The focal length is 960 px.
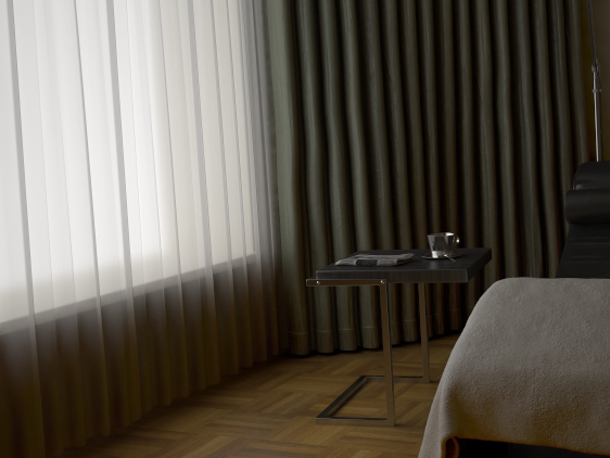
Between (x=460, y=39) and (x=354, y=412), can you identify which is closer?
(x=354, y=412)

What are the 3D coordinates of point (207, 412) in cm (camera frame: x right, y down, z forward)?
(-34, 66, 351)

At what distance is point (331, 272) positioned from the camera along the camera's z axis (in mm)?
3222

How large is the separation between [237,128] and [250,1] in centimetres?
57

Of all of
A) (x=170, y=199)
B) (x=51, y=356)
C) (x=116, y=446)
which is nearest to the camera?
(x=51, y=356)

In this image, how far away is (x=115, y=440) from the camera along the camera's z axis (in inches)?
129

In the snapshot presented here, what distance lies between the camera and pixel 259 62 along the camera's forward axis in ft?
13.3

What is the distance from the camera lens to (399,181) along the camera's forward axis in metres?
4.24

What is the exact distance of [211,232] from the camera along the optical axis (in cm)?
380

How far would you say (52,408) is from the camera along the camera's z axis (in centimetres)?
303

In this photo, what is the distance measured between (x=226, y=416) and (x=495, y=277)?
5.32 feet

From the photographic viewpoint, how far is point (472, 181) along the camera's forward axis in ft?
14.5

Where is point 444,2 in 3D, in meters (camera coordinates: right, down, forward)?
(0.63, -1.03, 4.27)

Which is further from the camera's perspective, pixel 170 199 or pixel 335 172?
pixel 335 172

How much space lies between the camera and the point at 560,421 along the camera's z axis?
2322mm

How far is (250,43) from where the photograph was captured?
13.2 ft

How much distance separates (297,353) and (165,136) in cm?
122

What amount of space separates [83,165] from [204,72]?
819 mm

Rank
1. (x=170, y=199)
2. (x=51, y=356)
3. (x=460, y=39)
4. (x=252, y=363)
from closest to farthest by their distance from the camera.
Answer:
1. (x=51, y=356)
2. (x=170, y=199)
3. (x=252, y=363)
4. (x=460, y=39)

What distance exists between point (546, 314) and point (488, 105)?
1.99m

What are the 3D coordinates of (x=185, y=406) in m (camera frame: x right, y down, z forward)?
(-0.44, 0.65, 3.62)

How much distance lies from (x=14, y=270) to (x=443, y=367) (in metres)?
1.79

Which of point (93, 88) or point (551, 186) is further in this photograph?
point (551, 186)
